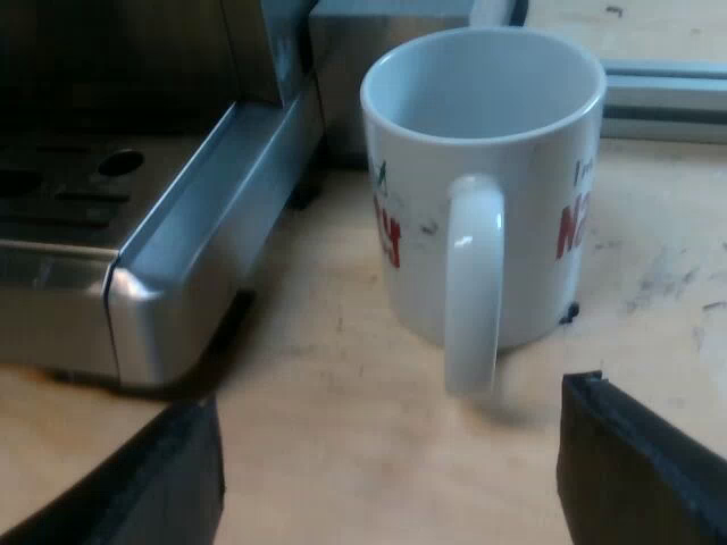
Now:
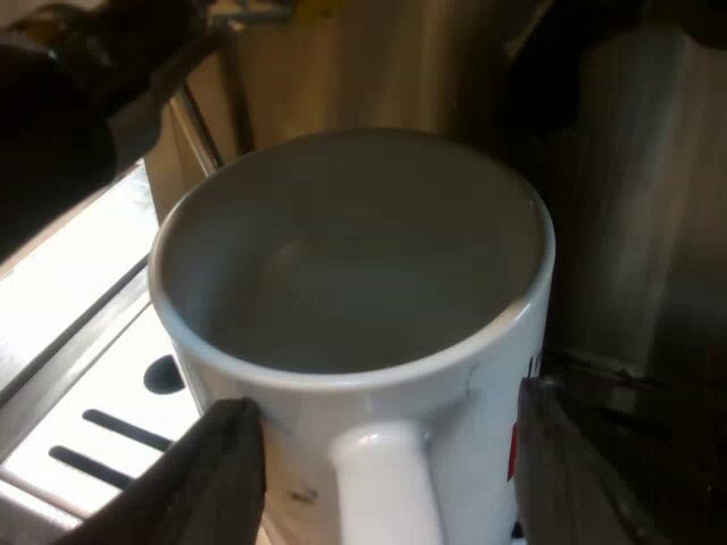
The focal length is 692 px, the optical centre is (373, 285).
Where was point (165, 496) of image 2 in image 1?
on the gripper
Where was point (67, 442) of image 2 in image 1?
out of view
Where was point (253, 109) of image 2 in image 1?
out of view
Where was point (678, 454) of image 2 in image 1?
[60, 123]
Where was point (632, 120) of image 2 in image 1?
out of view
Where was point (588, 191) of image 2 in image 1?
out of view
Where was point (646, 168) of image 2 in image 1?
out of view
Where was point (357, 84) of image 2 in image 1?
out of view
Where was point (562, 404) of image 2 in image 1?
on the gripper
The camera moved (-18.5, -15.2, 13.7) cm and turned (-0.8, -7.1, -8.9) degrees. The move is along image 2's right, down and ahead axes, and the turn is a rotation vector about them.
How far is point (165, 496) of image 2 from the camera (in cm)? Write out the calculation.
Same point in image 1: it moves with the camera, so can't triangulate
Estimated depth: about 8.6 cm
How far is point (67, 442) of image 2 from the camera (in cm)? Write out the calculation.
Same point in image 1: out of view, so can't triangulate
Estimated depth: about 23.1 cm
